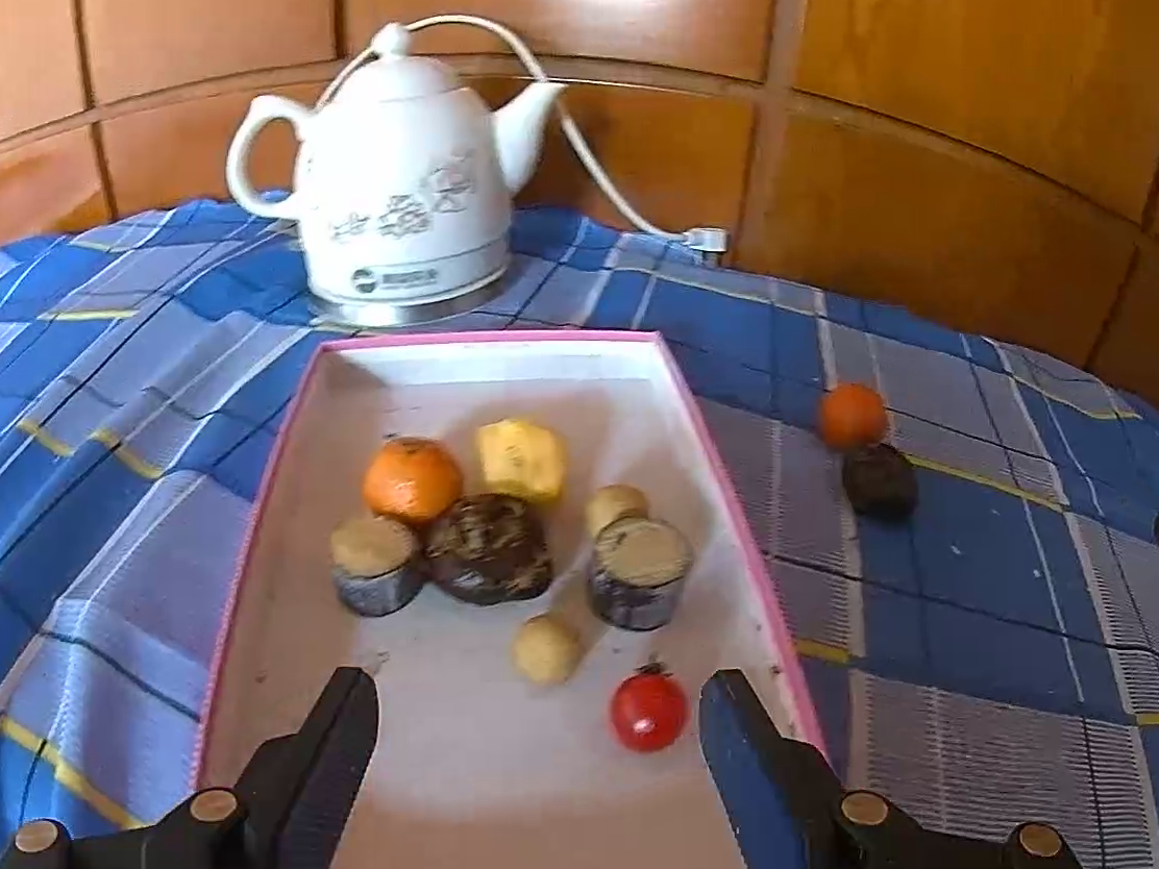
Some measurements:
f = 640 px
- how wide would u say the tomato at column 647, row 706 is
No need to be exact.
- 1 inch
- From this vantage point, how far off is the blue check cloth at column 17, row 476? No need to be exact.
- 11 inches
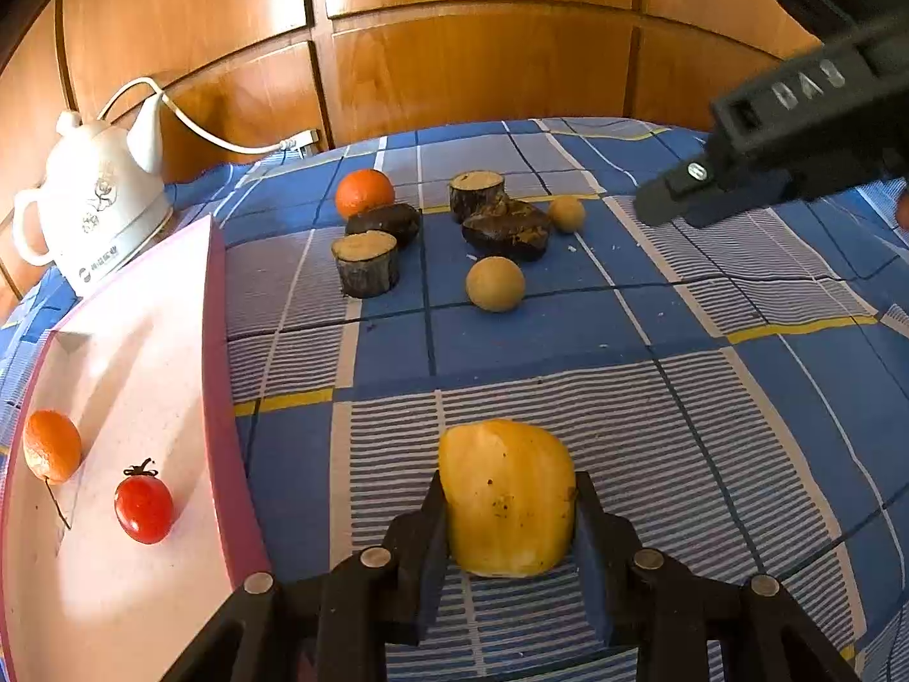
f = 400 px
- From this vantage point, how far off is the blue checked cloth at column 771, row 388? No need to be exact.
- 6 inches
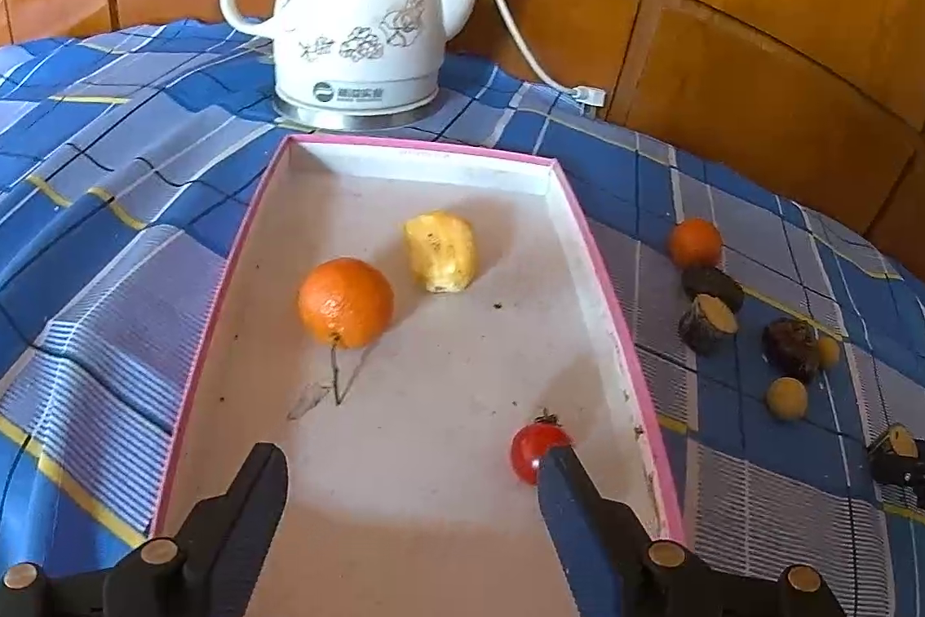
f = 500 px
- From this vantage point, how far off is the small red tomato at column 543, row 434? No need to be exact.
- 7 inches
